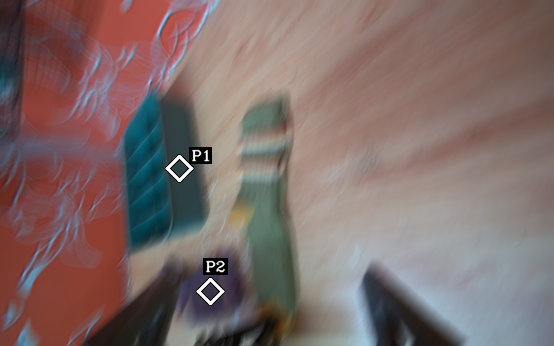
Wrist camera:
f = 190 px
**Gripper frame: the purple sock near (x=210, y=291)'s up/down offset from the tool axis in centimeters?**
Move 28.6cm down.

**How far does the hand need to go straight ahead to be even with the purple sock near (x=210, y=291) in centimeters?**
About 17.8cm, forward only.

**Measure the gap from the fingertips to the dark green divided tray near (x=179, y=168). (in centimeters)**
Estimated at 36.0cm.

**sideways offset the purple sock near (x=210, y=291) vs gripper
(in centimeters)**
From here, 11.5cm left.

